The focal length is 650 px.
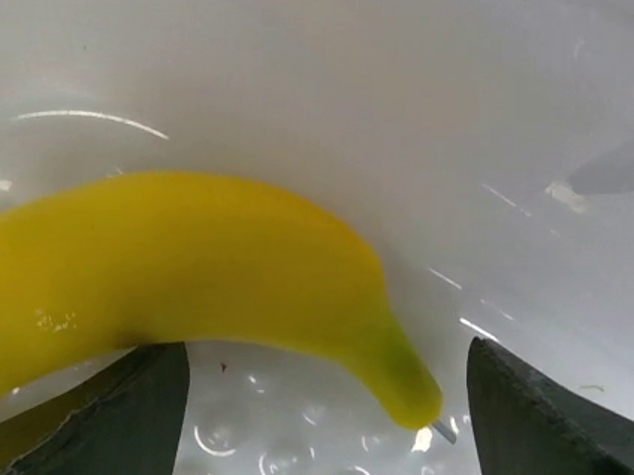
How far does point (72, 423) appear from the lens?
0.091 metres

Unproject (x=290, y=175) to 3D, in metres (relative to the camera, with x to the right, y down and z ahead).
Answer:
(-0.006, -0.015, 0.156)

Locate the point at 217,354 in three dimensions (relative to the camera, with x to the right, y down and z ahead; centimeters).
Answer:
(-2.4, 2.9, 15.8)

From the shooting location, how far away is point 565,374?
0.551 feet

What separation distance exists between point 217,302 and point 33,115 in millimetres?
65

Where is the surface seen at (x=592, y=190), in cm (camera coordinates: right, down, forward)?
(7.0, -1.2, 16.2)

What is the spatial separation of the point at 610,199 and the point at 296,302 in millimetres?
88

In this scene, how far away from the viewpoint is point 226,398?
0.160m

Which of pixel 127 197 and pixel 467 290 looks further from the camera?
pixel 467 290

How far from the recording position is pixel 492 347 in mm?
132

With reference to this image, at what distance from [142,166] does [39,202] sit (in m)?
0.032

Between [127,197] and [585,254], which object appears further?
[585,254]

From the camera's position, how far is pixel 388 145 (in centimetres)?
15.7

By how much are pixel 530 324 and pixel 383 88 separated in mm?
70

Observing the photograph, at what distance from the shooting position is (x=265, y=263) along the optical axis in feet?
0.416

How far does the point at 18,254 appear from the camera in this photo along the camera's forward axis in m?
0.117

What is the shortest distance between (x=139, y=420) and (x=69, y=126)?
2.91 inches

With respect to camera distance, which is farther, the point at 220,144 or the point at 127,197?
the point at 220,144

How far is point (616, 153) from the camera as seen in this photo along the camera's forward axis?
0.162m

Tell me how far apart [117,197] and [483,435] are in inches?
3.34

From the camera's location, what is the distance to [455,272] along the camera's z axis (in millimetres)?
162
